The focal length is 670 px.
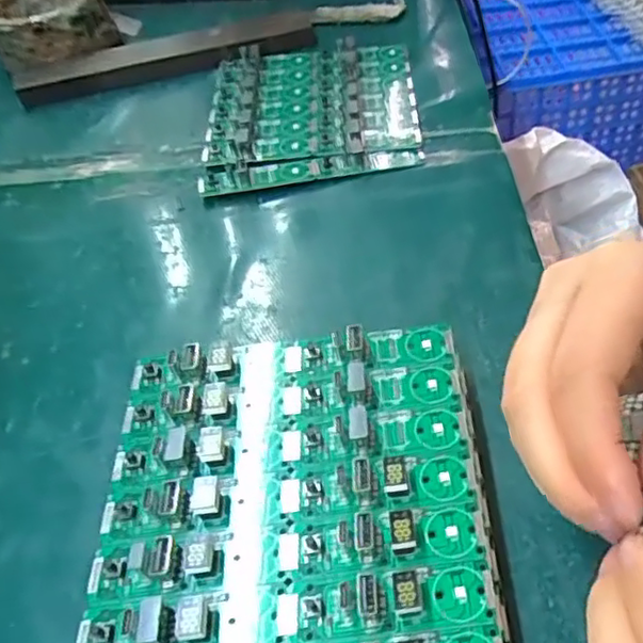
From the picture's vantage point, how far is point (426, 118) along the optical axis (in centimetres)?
44.7

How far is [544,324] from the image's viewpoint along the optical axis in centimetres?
18.8

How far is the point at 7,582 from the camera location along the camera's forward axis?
0.926 ft

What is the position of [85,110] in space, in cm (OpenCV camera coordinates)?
(-15.7, -14.6, 50.8)

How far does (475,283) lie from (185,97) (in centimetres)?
26.6

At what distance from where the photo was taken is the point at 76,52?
1.716ft

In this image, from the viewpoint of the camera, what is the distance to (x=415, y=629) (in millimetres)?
213

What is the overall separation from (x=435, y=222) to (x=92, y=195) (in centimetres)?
21.1

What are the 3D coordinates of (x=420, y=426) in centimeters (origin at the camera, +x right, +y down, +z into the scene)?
(4.1, 4.2, 26.2)

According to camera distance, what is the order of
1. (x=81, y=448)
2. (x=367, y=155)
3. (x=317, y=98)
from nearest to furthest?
(x=81, y=448)
(x=367, y=155)
(x=317, y=98)

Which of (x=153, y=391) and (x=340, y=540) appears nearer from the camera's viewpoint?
(x=340, y=540)

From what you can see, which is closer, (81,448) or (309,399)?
(309,399)

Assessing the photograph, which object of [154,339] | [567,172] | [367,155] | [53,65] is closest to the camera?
[154,339]

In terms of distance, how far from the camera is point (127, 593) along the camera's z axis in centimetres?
24.0

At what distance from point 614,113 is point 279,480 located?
42.66 inches

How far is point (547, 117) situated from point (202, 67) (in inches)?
30.26

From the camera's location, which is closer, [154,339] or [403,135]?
[154,339]

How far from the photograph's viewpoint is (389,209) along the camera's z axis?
1.302ft

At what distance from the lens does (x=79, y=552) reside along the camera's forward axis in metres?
0.28

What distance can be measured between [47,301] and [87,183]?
0.312 feet

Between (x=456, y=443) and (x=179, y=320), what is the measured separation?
17.0cm

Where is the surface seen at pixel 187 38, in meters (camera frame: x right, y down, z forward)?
(-0.093, -0.208, 0.529)

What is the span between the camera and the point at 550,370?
17.4 cm
